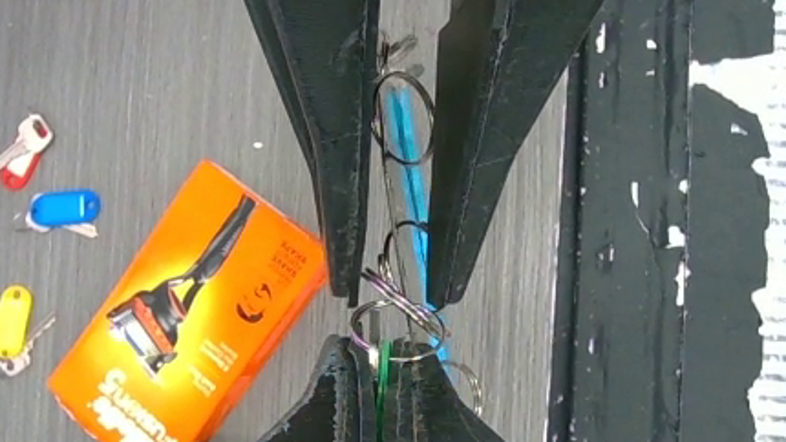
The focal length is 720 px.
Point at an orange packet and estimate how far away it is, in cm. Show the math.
Position in the image: (225, 274)
Opposite edges: (120, 282), (252, 377)
Size in the image = √((252 - 120)² + (377 - 282)²) = 163 px
Physical size ≈ 10.2 cm
Depth = focal length × physical size / size in the image = 720 × 10.2 / 163 = 45.1 cm
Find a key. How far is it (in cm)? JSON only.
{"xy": [35, 134], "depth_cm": 47.7}
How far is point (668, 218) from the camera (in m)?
0.410
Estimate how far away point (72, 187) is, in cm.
47.5
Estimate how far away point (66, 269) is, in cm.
47.2
